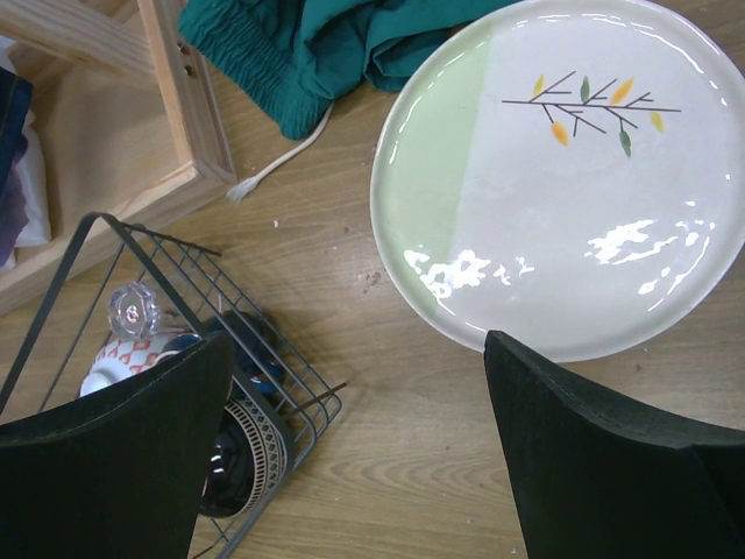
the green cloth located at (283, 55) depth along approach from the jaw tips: 31cm
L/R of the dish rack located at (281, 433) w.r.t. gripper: Left
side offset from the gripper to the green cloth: Left by 7cm
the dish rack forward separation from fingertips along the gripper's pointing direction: 2cm
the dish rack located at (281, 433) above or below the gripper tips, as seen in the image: Below
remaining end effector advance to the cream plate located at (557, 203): 12cm
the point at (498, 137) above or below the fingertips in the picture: Above
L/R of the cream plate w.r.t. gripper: Right
